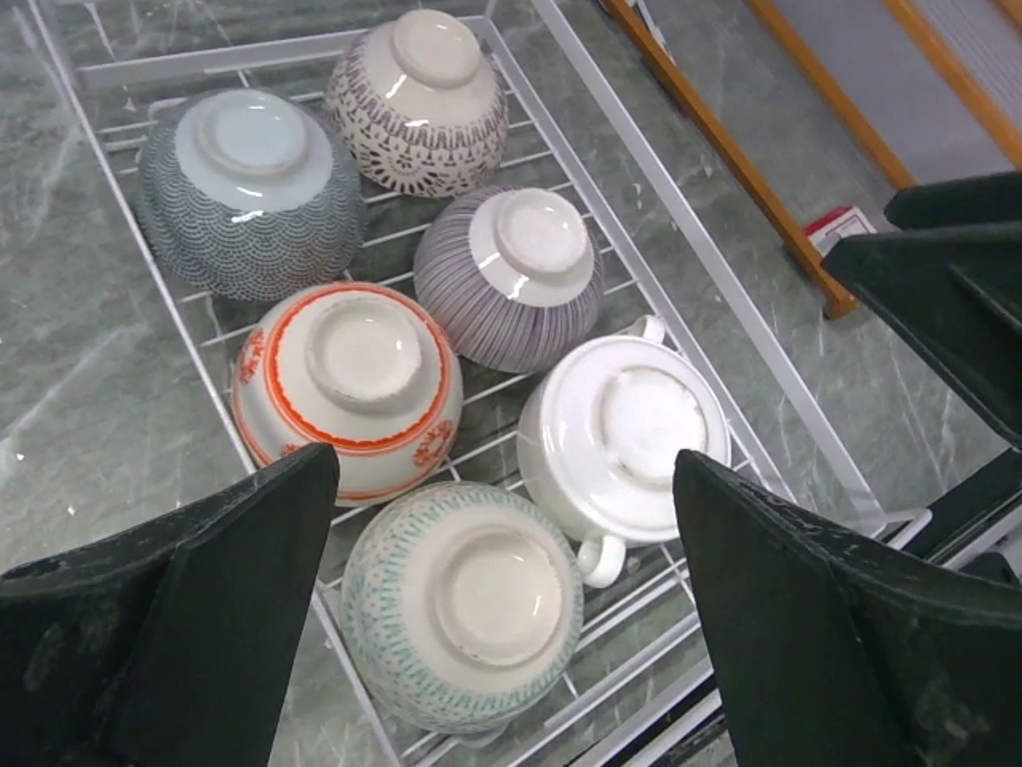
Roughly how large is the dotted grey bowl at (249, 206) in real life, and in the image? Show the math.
True size ≈ 10.3 cm
Opposite edges: (140, 188), (363, 201)
Size in the image = sqrt((363 - 140)^2 + (201 - 188)^2) = 223 px
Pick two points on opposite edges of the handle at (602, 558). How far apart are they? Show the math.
True size ≈ 2.2 cm
Opposite edges: (602, 539), (602, 587)
Size in the image = 587 - 539 = 48 px
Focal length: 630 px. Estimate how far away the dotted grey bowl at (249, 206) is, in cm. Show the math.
Depth = focal length * true size / size in the image = 630 * 10.3 / 223 = 29.1 cm
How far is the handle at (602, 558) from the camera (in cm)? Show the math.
Depth = focal length * true size / size in the image = 630 * 2.2 / 48 = 28.9 cm
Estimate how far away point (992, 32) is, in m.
0.468
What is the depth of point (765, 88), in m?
0.585
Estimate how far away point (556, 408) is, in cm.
30.2
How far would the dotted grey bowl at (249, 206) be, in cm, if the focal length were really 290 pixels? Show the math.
Depth = focal length * true size / size in the image = 290 * 10.3 / 223 = 13.4 cm
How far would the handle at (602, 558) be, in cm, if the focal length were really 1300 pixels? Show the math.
Depth = focal length * true size / size in the image = 1300 * 2.2 / 48 = 59.6 cm
